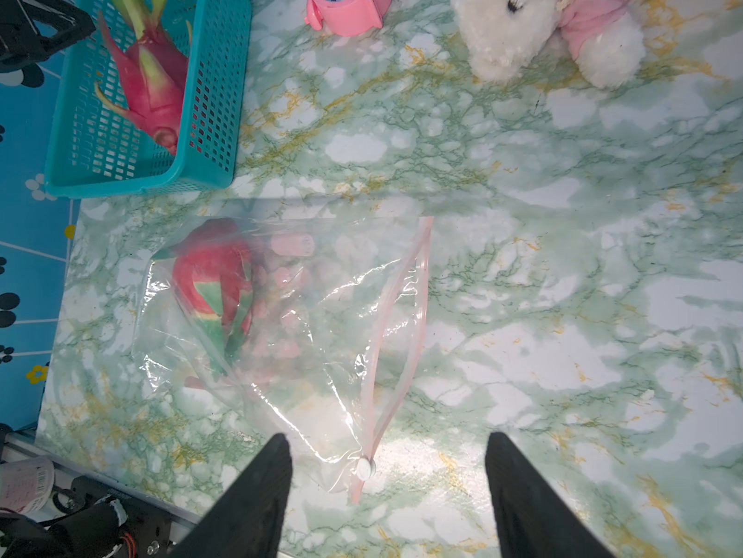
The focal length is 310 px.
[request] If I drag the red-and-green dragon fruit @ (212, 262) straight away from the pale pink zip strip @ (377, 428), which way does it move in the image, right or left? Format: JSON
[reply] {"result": "left"}
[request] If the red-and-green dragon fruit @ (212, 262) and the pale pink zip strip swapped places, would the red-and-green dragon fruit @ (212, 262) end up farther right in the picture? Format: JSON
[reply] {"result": "yes"}
